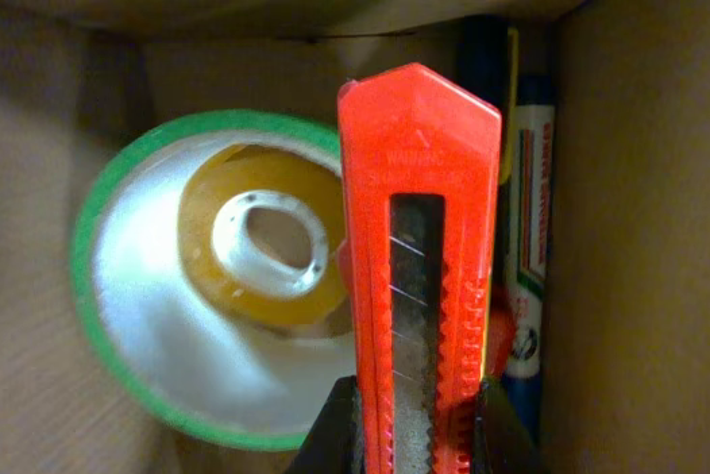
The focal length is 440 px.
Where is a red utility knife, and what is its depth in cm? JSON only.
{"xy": [419, 128], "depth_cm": 6.6}
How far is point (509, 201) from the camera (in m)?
0.144
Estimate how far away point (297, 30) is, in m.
0.132
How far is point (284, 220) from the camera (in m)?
0.148
